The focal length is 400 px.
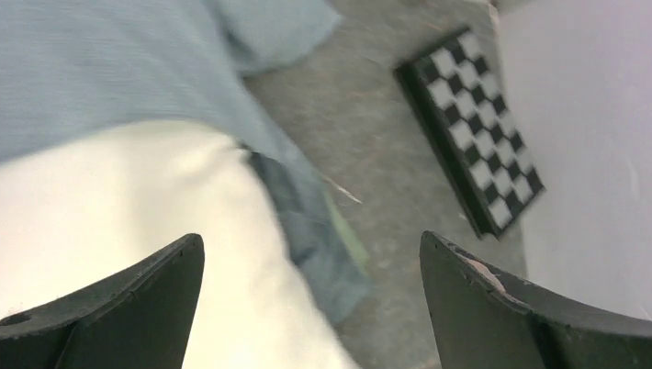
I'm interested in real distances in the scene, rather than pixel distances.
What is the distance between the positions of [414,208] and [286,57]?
11.25 inches

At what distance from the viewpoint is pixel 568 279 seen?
69.4cm

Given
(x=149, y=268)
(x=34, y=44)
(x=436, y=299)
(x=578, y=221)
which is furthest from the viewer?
(x=578, y=221)

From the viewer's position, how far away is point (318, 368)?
28.9cm

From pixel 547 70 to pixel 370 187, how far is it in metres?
0.406

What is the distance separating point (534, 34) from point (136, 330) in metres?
0.809

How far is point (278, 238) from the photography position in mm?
312

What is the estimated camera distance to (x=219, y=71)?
0.330m

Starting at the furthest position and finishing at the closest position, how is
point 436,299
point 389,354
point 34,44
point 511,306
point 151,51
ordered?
point 389,354, point 151,51, point 34,44, point 436,299, point 511,306

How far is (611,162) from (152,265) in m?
0.719

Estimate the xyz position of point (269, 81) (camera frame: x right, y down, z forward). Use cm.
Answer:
(-7.2, -13.1, 50.4)

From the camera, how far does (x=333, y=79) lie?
1.808ft

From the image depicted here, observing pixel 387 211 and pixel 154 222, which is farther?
pixel 387 211

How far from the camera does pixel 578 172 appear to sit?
0.668 meters

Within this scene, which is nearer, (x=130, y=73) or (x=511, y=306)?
(x=511, y=306)

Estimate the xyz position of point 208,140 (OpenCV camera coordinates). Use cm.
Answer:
(-8.7, -3.2, 29.3)

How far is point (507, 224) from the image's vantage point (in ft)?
2.118

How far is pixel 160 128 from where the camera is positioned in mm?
267

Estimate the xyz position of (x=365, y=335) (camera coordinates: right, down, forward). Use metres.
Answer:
(0.053, 0.206, 0.538)

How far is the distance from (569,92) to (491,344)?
0.716 m

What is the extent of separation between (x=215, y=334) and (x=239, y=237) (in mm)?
69

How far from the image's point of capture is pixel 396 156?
1.945 feet
